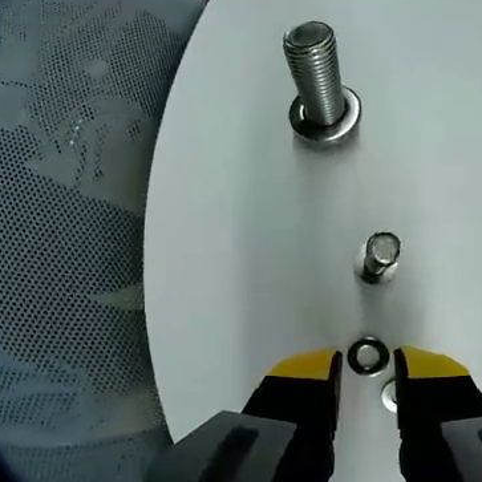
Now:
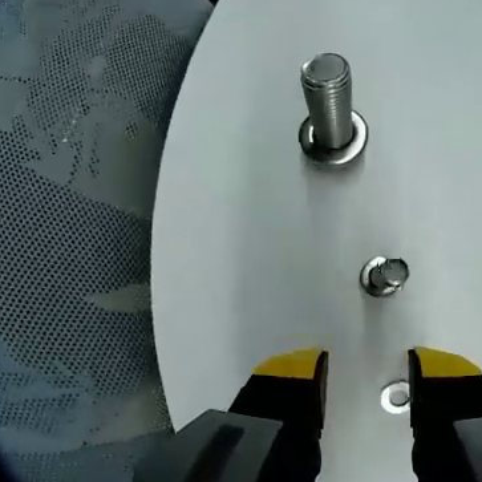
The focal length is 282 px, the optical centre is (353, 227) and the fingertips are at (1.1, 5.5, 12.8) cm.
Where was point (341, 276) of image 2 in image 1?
[335, 263]
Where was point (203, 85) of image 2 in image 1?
[198, 74]
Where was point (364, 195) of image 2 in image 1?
[358, 174]
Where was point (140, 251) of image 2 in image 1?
[135, 246]
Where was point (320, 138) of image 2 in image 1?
[310, 113]
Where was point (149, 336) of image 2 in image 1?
[143, 333]
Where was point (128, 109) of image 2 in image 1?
[130, 110]
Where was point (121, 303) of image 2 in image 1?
[118, 299]
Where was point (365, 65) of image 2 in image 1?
[359, 49]
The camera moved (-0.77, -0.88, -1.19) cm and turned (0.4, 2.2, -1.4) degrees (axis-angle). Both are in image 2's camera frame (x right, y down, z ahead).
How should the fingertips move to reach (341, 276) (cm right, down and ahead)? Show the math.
In image 1: (335, 263)
Lens distortion: small
Without the rotation = (335, 263) rotated by (-0.4, -2.2, 1.4) degrees = (323, 265)
Shift in x = 323 - 341 = -18 px
Pixels from centre = 323 - 353 = -30 px
Depth = (focal length · move right - pixels from centre · move ahead) / shift = (282 · (-0.77) - (-30) · (-1.19)) / (-18) = (-217.14 - 35.7) / (-18) = -252.84 / (-18) = 14.0 cm
Right of the camera = (x - centre x) · depth / focal length = (341 - 353) · 14.0 / 282 = -0.6 cm
Down from the camera = (y - centre y) · depth / focal length = (276 - 227) · 14.0 / 282 = 2.4 cm
From the fingertips = (right, down, depth) - fingertips = (-0.6, 2.4, 14.0) - (1.1, 5.5, 12.8) = (-1.7, -3.1, 1.2) cm
Between the fingers? no
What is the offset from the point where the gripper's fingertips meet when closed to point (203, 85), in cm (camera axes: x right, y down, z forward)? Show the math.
In image 1: (198, 74)
Lens distortion: too large to triangulate
Estimated depth ≈ 17.8 cm
Right of the camera ≈ -11.8 cm
Down from the camera ≈ -11.2 cm
From the fingertips = (right, down, depth) - fingertips = (-11.8, -11.2, 17.8) - (1.1, 5.5, 12.8) = (-12.9, -16.7, 5.0) cm
Between the fingers? no
